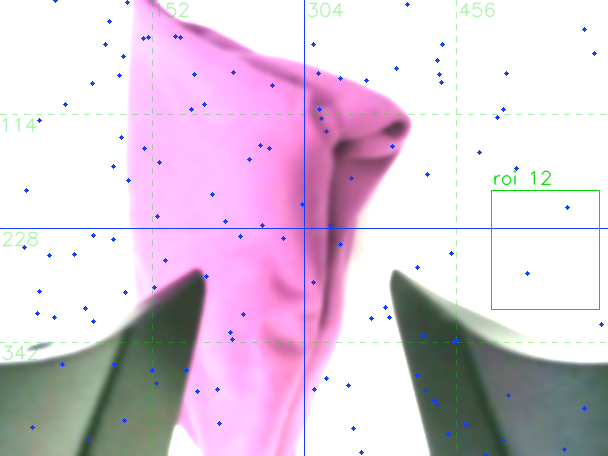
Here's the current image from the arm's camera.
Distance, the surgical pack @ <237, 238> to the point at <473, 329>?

130 mm

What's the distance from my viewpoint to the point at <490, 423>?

70 mm

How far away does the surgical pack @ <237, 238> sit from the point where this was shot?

192 mm

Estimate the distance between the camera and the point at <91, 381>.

68 mm

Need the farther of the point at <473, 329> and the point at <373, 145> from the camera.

The point at <373, 145>

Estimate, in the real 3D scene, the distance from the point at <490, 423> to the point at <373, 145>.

112 mm

